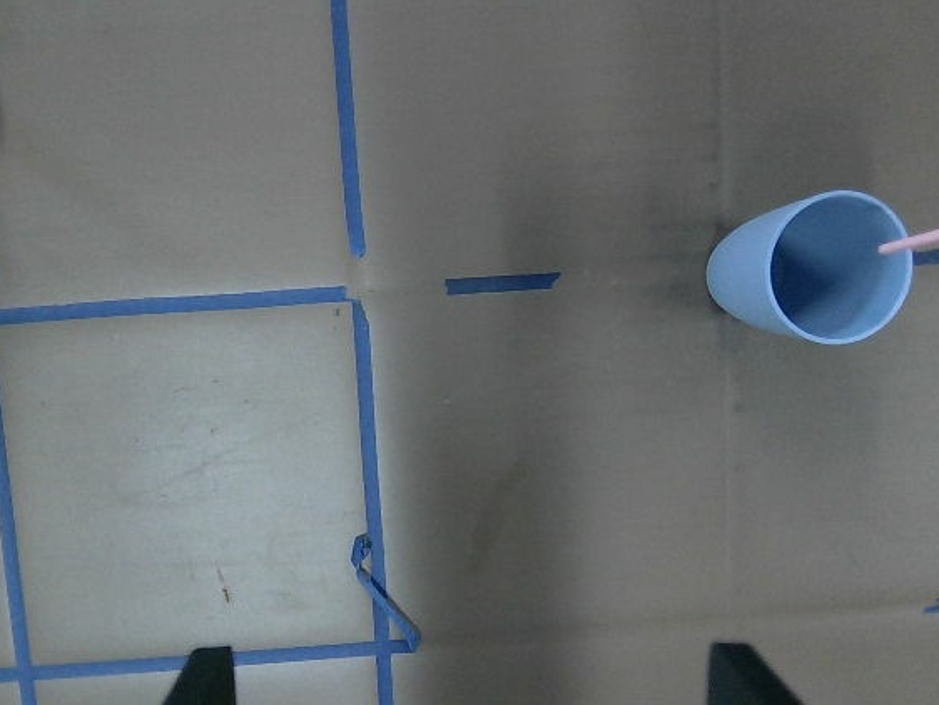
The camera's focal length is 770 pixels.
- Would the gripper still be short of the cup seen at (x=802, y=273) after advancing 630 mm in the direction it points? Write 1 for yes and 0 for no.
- 0
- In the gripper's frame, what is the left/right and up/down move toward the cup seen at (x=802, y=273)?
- Shift 0.230 m to the right and 0.087 m up.
